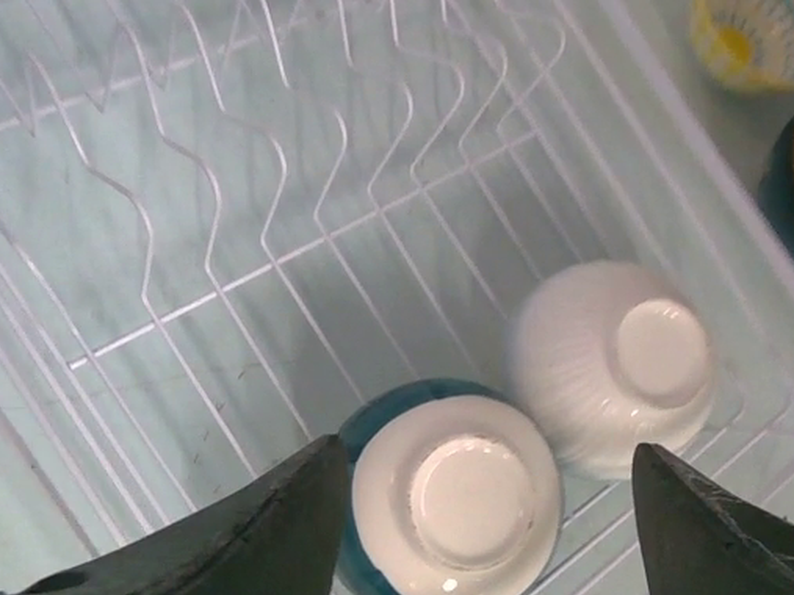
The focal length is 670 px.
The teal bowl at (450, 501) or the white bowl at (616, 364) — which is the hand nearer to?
the teal bowl

